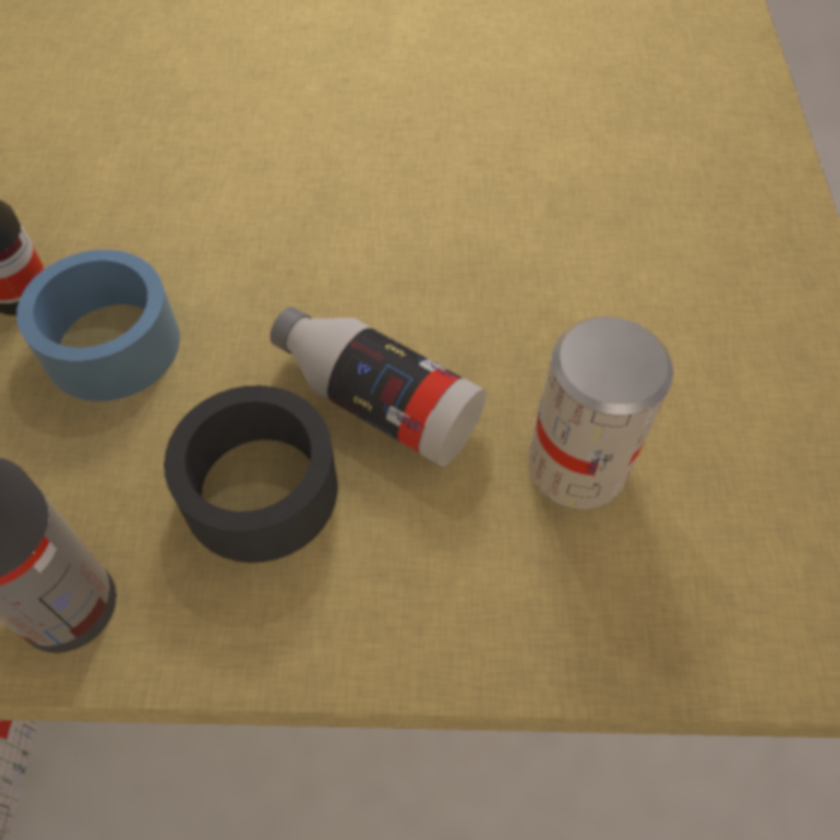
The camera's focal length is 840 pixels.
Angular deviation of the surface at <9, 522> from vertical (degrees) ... 23°
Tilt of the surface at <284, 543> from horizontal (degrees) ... 90°
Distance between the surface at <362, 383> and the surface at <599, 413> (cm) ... 16.0 cm
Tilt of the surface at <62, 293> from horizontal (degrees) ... 90°
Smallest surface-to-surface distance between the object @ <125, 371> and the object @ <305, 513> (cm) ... 6.8 cm
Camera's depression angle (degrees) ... 58°
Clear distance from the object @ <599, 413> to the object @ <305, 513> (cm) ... 12.5 cm
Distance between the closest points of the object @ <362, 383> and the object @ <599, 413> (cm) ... 3.8 cm
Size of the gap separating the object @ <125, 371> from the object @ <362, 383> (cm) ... 7.2 cm
